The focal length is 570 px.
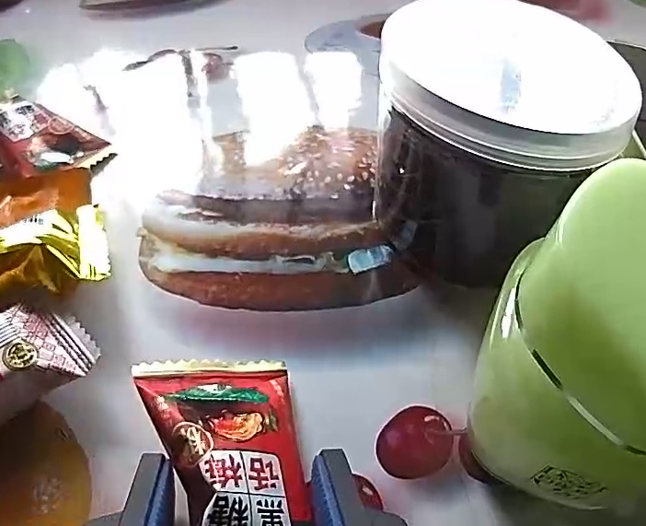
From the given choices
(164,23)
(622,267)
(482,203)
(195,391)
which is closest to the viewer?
(622,267)

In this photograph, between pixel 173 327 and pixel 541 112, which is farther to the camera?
pixel 173 327

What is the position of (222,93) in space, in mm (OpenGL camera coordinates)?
(-39, 69, -221)

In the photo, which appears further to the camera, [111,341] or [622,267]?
[111,341]

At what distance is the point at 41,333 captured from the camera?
131 mm

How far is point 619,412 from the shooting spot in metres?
0.08

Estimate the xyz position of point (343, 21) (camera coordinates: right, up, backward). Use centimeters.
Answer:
(1.3, 11.8, -26.1)

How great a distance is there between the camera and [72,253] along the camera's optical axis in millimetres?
146

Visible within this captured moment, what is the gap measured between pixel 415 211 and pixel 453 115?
0.146ft

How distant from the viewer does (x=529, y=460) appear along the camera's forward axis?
0.338ft

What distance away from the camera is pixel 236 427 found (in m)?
0.11

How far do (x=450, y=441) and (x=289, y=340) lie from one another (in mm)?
49

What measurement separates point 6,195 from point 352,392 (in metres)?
0.13

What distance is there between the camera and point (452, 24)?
14.0 cm

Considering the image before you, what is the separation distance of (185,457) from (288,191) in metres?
0.10

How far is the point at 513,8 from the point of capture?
0.15 metres

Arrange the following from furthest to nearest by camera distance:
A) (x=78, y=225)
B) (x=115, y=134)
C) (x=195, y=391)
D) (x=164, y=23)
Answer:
1. (x=164, y=23)
2. (x=115, y=134)
3. (x=78, y=225)
4. (x=195, y=391)

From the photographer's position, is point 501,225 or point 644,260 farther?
point 501,225

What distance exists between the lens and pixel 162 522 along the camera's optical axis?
0.297ft

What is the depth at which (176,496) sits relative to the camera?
0.11 metres

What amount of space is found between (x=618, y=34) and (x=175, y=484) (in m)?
0.31

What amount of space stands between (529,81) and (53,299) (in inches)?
5.37

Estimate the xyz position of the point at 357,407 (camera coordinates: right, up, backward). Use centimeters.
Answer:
(0.9, -3.5, -13.6)
